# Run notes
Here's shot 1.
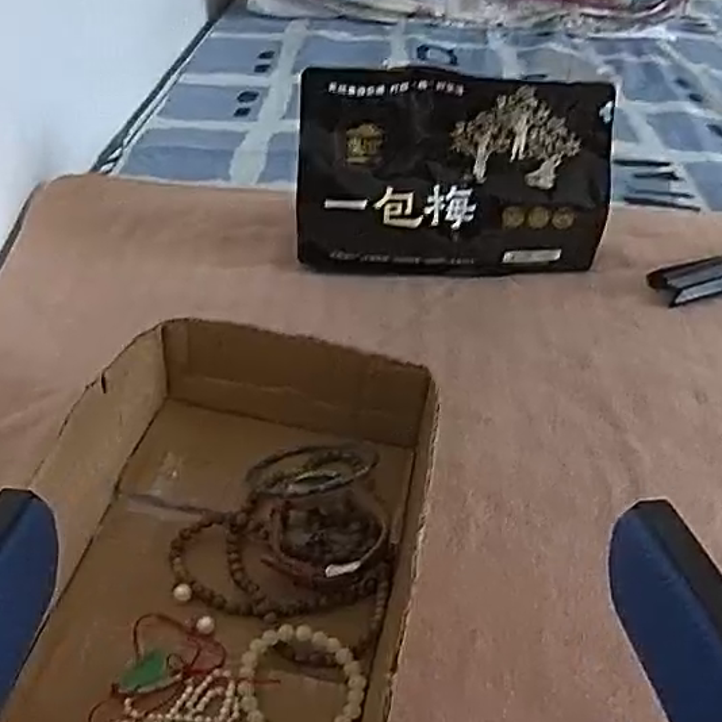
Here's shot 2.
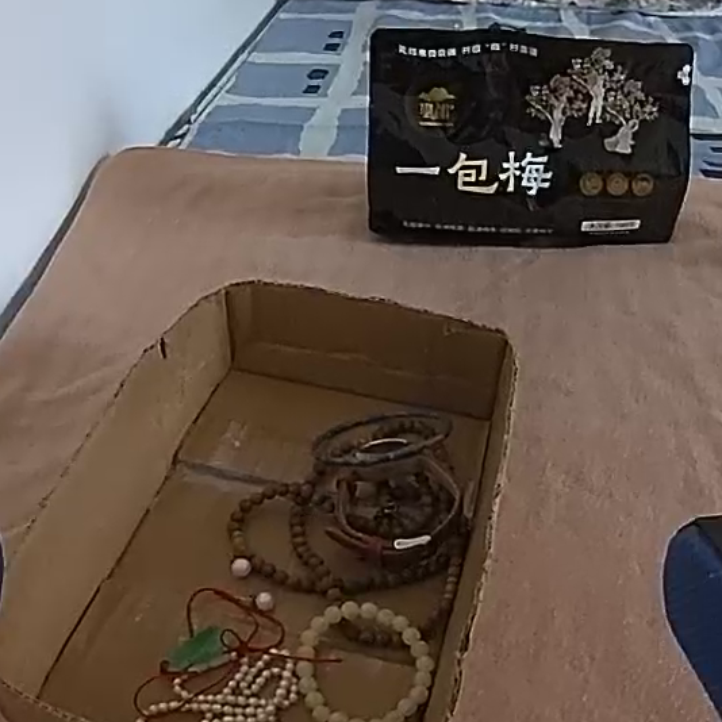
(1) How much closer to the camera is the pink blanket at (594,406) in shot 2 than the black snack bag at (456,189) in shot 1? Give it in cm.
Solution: 14.4 cm
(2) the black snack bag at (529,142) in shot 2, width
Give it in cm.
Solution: 15.0 cm
